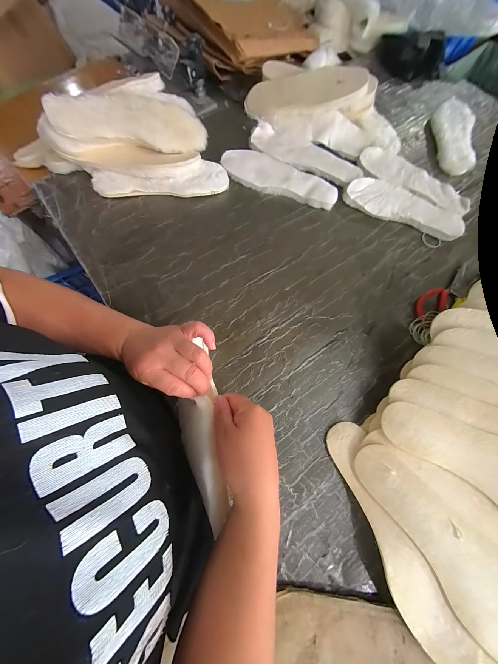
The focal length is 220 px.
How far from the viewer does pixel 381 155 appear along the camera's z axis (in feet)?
1.716

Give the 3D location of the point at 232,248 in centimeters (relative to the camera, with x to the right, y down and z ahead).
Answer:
(-3.3, -17.4, 44.9)

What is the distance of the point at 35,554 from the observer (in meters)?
0.127

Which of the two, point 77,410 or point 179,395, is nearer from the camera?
point 77,410

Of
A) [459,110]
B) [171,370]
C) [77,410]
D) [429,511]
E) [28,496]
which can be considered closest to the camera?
[28,496]

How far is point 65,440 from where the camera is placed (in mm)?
171

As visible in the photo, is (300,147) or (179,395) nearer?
(179,395)

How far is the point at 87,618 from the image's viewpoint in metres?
0.128

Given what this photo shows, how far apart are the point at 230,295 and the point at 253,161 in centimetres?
33.4

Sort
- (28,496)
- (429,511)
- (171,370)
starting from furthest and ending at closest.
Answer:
1. (429,511)
2. (171,370)
3. (28,496)

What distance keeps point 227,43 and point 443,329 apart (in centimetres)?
81.7

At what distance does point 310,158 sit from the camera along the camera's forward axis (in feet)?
1.699

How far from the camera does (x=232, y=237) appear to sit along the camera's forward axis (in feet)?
1.501

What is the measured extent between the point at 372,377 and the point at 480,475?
0.170m

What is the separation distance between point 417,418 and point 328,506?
18.1 cm

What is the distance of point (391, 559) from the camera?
27.5 centimetres

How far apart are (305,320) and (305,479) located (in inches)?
10.22

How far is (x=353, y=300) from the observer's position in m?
0.430

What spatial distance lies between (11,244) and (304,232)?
632mm

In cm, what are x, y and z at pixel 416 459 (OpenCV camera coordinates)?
(23.3, 17.8, 30.1)

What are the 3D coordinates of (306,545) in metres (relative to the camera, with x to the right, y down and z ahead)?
(0.080, 0.296, 0.299)

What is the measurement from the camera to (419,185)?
51.0cm
